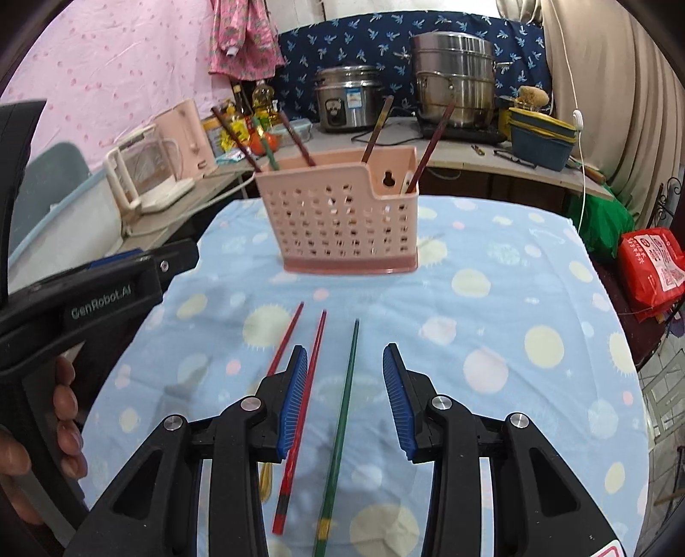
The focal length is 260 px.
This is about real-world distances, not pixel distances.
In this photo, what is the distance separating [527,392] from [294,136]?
1.272 ft

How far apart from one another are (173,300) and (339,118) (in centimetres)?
78.8

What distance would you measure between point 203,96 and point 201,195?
0.722 meters

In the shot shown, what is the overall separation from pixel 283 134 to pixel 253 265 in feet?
2.013

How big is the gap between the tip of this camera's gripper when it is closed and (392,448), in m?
0.118

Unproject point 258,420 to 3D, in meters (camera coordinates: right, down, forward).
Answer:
(-0.026, 0.041, 0.072)

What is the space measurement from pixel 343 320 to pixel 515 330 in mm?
195

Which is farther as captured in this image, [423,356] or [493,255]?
[493,255]

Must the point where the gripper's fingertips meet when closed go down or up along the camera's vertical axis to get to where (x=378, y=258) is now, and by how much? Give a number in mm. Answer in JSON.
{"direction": "up", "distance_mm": 73}

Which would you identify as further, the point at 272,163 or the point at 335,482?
the point at 272,163

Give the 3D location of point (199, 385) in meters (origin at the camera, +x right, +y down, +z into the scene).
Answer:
(-0.163, 0.109, 0.252)

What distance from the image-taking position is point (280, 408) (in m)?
0.078

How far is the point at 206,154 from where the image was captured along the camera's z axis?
24.52 inches

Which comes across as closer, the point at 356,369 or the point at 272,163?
the point at 356,369

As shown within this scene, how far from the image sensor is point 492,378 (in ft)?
0.699

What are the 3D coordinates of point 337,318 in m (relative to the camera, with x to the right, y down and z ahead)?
(-0.008, 0.034, 0.298)

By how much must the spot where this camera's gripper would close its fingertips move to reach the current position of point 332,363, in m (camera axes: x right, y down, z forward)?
(-0.012, 0.038, 0.128)

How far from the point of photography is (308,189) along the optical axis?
0.897ft

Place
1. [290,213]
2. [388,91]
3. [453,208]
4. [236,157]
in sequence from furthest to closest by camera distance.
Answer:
[388,91] > [236,157] > [453,208] > [290,213]

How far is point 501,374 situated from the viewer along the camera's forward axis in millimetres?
214

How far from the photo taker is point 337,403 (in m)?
0.225

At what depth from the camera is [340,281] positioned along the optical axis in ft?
1.110

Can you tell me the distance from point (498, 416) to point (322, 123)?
3.291ft

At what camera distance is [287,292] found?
34.0 centimetres

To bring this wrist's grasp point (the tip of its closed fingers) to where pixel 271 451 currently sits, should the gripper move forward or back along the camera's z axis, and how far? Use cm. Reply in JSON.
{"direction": "back", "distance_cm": 6.6}

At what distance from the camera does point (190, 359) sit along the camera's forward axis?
279mm

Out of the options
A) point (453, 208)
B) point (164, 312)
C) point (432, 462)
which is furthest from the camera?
point (453, 208)
